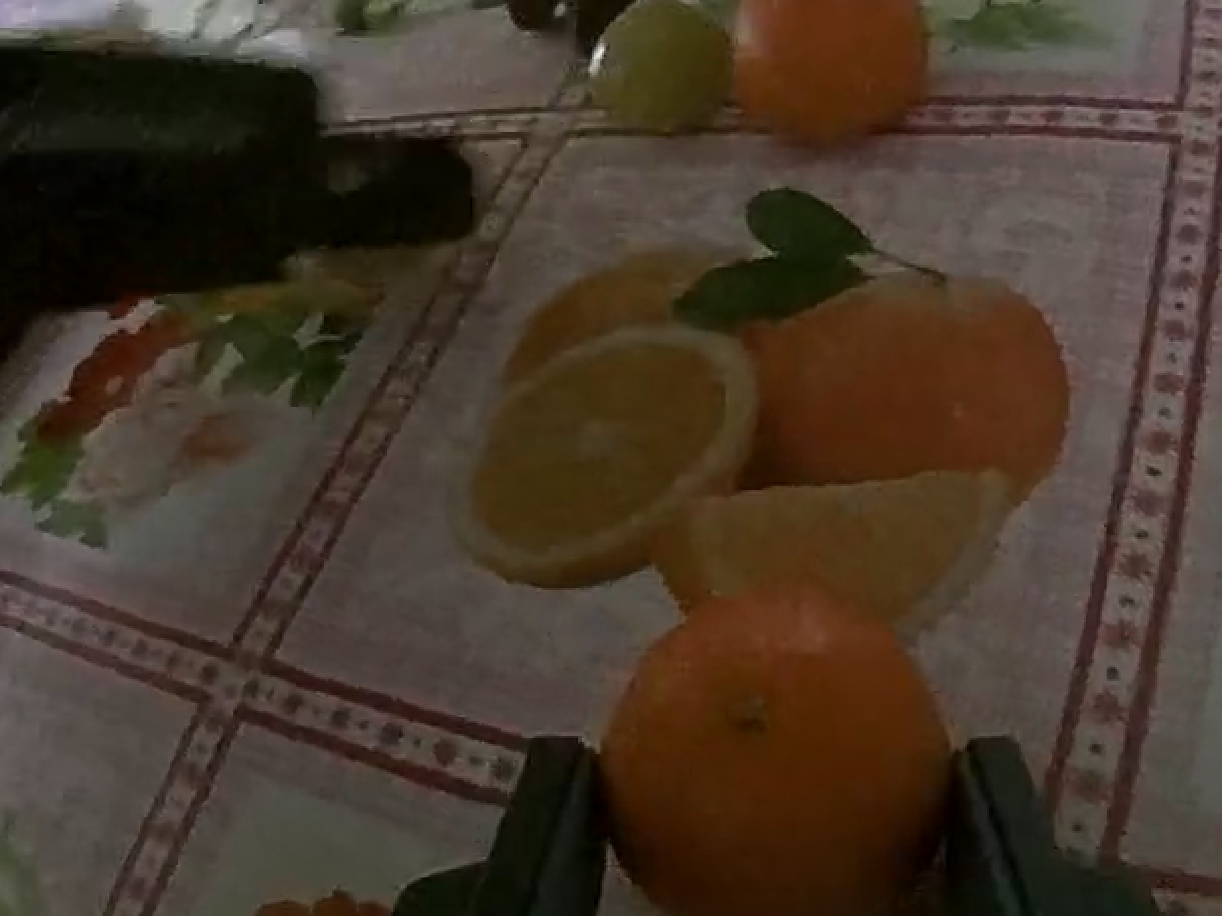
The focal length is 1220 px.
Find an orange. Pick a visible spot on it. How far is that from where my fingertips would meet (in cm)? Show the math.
Where the fingertips would meet: pixel (771, 794), depth ≈ 12.9 cm
Orange: pixel (774, 743), depth ≈ 10.4 cm
Ahead = object depth − fingertip depth = 10.4 − 12.9 = -2.5 cm
Right of the fingertips ≈ 0.0 cm
Down from the fingertips ≈ -1.2 cm
Distance = √(ahead² + right² + down²) = √((-2.5)² + 0.0² + (-1.2)²) = 2.8 cm
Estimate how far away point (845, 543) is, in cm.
15.4
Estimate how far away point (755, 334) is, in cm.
18.1
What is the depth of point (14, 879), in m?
0.159
